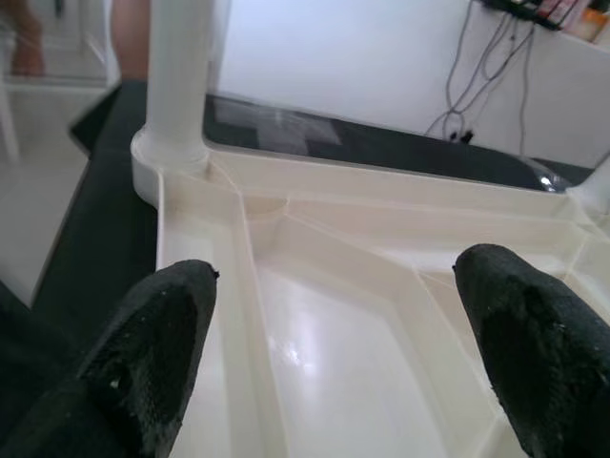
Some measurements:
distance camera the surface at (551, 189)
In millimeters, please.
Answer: ~541 mm
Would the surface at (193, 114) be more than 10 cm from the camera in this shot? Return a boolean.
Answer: true
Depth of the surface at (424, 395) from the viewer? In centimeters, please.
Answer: ~21.5 cm
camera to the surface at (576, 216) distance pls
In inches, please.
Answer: ~16.3 in
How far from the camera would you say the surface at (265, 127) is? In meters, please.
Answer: ~0.426 m
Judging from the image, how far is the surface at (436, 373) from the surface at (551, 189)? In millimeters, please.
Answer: ~442 mm
